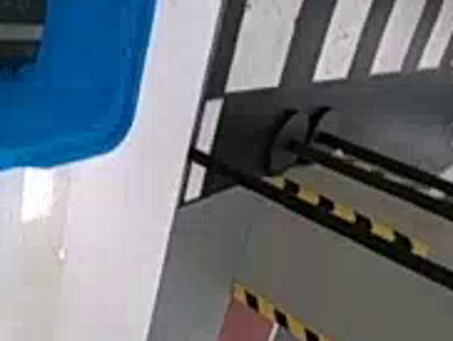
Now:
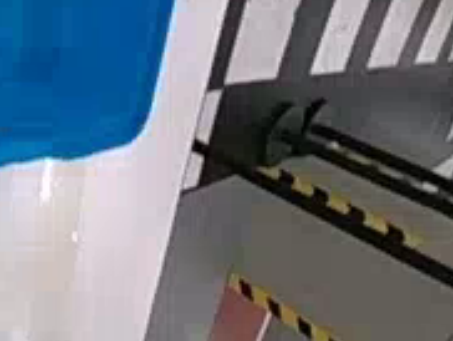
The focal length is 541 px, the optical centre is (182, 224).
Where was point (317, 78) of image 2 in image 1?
[319, 85]
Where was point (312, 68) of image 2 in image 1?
[314, 75]
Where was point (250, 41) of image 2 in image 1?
[250, 48]
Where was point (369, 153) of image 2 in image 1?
[375, 160]
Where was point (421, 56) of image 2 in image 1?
[424, 61]
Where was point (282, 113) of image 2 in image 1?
[285, 121]
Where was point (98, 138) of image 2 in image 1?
[76, 145]
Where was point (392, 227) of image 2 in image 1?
[399, 235]
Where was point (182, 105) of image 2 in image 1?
[175, 111]
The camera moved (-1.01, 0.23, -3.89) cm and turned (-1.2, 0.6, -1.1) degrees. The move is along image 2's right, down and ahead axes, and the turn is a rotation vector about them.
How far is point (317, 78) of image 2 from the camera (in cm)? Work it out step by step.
In image 1: (319, 85)
Lens distortion: small
With the camera's turn undone = (319, 85) rotated by (1.2, -0.6, 1.1) degrees = (316, 76)
Disparity in y = 76 - 78 = -2 px, too small to triangulate
Depth ≈ 265.6 cm
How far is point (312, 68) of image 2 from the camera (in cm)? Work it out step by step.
In image 1: (314, 75)
Lens distortion: small
With the camera's turn undone = (314, 75) rotated by (1.2, -0.6, 1.1) degrees = (312, 66)
Disparity in y = 66 - 68 = -2 px, too small to triangulate
Depth ≈ 255.3 cm
